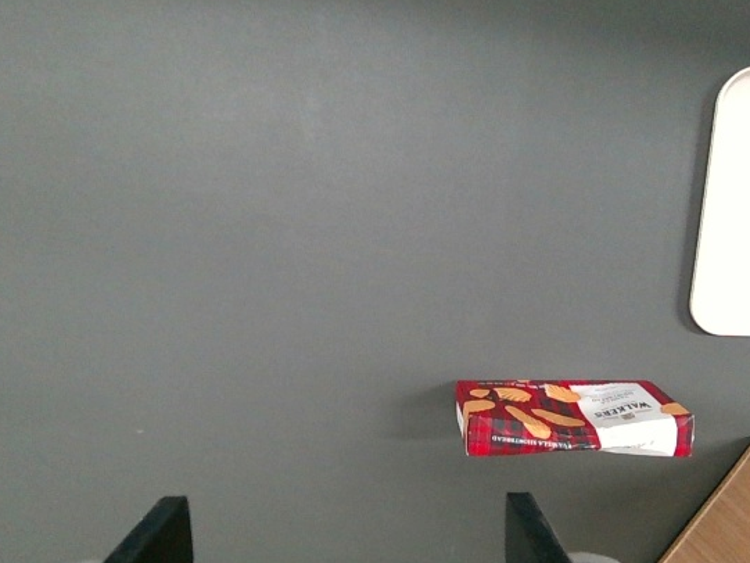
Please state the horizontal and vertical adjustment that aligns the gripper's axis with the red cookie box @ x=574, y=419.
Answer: Right: 19.9 centimetres, then down: 9.5 centimetres.
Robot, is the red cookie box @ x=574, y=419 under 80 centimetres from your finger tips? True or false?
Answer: True.
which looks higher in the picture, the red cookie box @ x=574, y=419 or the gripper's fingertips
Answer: The red cookie box @ x=574, y=419.
